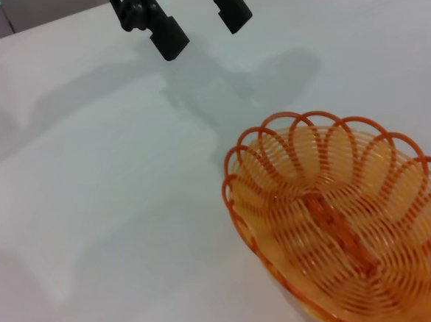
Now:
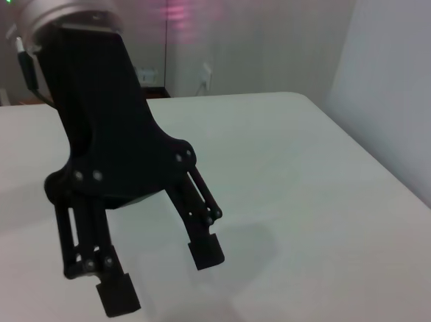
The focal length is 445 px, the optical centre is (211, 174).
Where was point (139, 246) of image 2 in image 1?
[178, 96]
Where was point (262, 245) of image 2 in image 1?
[288, 71]
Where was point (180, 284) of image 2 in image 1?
[219, 114]
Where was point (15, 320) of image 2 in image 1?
[92, 163]
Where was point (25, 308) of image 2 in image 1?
[98, 154]
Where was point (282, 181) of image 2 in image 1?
[299, 18]
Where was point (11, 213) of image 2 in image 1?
[66, 97]
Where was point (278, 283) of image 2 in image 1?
[307, 94]
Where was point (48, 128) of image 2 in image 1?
[77, 30]
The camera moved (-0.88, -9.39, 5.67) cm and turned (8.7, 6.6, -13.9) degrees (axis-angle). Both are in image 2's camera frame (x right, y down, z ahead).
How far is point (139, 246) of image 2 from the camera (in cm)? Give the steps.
In image 1: (178, 96)
Lens distortion: small
Without the rotation = (178, 96) rotated by (-8.7, -6.6, 13.9) degrees = (139, 151)
Disparity in y = 151 - 246 = -95 px
Pixels from centre = 151 - 174 = -23 px
Depth = (focal length * move down - pixels from centre * move ahead) / disparity = (445 * (-9.39) - (-23) * 5.67) / (-95) = (-4178.55 - (-130.41)) / (-95) = -4048.14 / (-95) = 42.6 cm
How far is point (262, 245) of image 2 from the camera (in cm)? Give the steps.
In image 1: (288, 71)
Lens distortion: small
Without the rotation = (288, 71) rotated by (-8.7, -6.6, 13.9) degrees = (249, 155)
Disparity in y = 155 - 245 = -90 px
Pixels from centre = 155 - 174 = -19 px
Depth = (focal length * move down - pixels from centre * move ahead) / disparity = (445 * (-9.39) - (-19) * 5.67) / (-90) = (-4178.55 - (-107.73)) / (-90) = -4070.82 / (-90) = 45.2 cm
